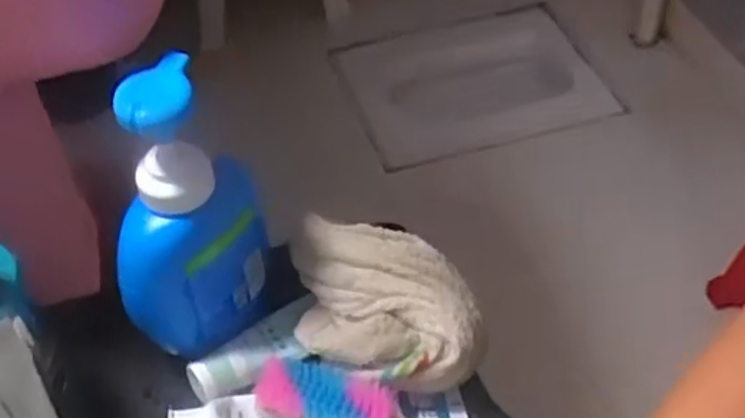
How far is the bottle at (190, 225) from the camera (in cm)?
54.2
